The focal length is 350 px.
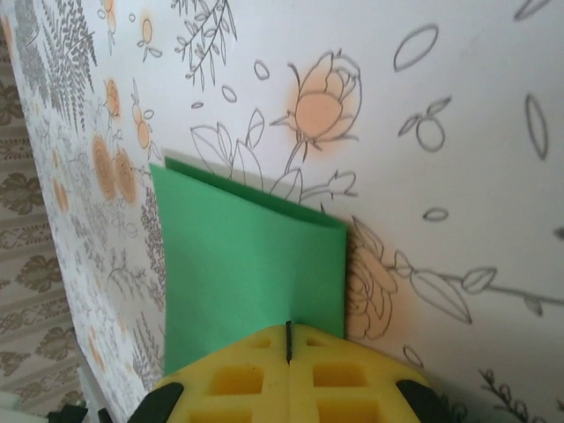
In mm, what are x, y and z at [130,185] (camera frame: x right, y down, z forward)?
(-80, -13, 178)

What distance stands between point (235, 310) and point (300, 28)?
0.084 meters

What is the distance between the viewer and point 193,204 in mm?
119

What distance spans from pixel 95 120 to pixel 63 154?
0.132 m

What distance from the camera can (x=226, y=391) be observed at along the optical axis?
7.1cm

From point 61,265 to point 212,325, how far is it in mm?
477

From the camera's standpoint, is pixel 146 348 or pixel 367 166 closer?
pixel 367 166

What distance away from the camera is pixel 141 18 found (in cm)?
12.7

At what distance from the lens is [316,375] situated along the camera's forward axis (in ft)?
0.221

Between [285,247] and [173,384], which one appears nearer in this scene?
[173,384]

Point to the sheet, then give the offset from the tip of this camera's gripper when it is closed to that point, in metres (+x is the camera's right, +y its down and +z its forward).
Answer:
(248, 265), offset (-0.012, -0.020, 0.007)

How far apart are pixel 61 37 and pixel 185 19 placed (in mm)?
174

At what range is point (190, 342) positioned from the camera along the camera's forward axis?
0.147m

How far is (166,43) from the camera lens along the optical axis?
117 mm

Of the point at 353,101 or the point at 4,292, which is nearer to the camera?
the point at 353,101

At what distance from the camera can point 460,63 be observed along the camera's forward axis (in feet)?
0.166

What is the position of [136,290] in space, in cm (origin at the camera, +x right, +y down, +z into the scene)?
(-9.3, 5.0, 21.5)

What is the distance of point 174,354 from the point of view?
0.167m
